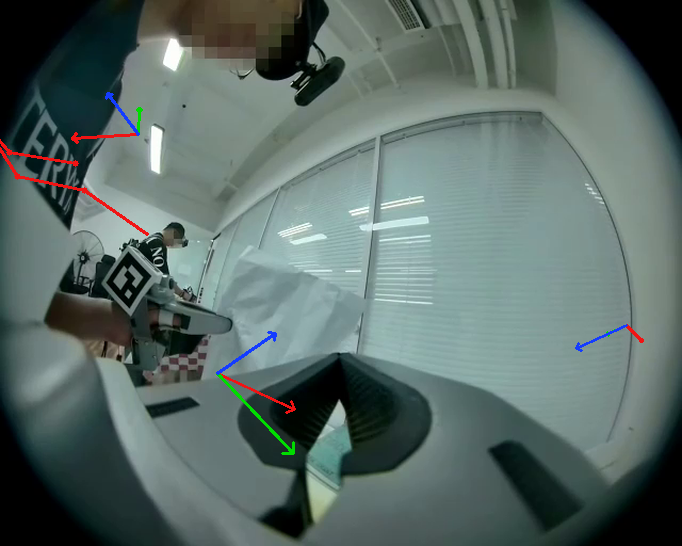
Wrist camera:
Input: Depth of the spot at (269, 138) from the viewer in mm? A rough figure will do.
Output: 1845 mm
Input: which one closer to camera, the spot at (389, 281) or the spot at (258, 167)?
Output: The spot at (389, 281)
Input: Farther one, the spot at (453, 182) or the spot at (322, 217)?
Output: The spot at (322, 217)
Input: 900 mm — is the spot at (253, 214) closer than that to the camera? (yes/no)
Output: No
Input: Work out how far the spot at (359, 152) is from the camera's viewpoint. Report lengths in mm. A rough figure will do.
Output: 938 mm
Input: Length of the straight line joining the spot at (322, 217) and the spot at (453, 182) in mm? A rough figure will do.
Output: 727 mm
